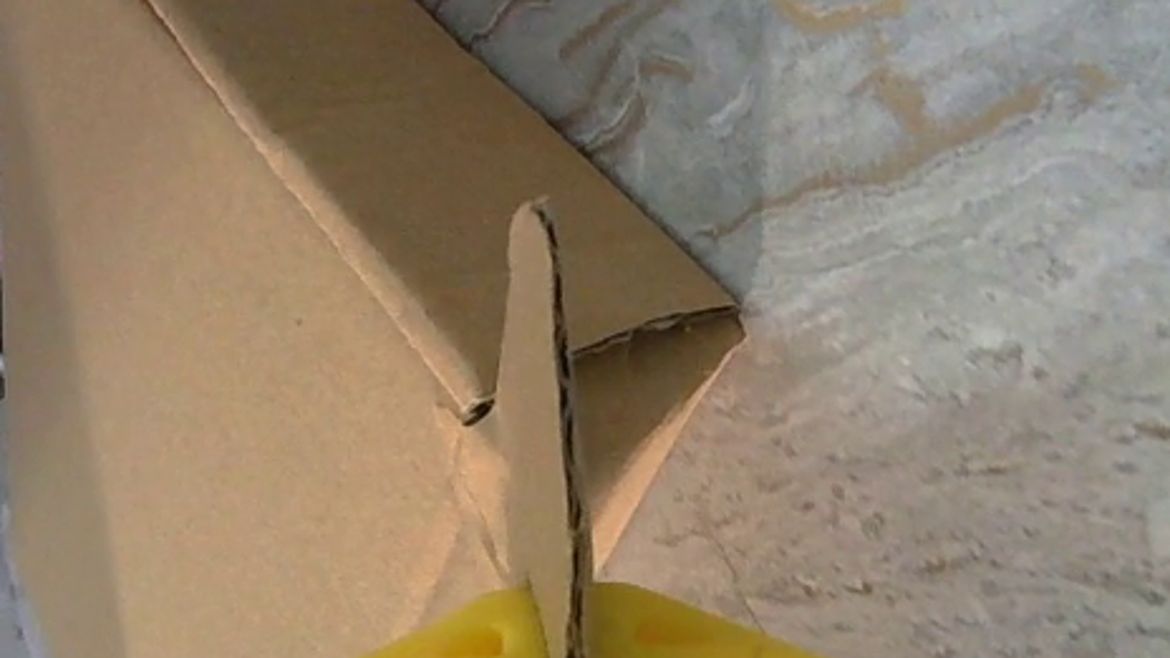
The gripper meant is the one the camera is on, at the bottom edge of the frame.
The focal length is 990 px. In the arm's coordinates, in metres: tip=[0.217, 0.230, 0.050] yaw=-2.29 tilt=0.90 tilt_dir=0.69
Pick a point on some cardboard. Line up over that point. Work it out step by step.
Cardboard: at (266, 180)
Going straight down, the gripper lands at: (810, 509)
Gap right in the image ≈ -0.050 m
Gap up in the image ≈ 0.037 m
Image right, in the arm's axes = (cos(yaw), sin(yaw)) = (cos(-2.29), sin(-2.29)) = (-0.659, -0.752)
Image up, in the arm's axes = (-sin(yaw), cos(yaw)) = (0.752, -0.659)
Move = gap right · image right + gap up · image up = -0.050 · (-0.659, -0.752) + 0.037 · (0.752, -0.659) = (0.061, 0.013) m
Goal = tip + move = (0.217, 0.230) + (0.061, 0.013) = (0.278, 0.243) m
Distance to move = √(0.061² + 0.013²) = 0.062 m
Lined up to begin with (within 0.02 m)? 0.062 ≥ 0.02, so no
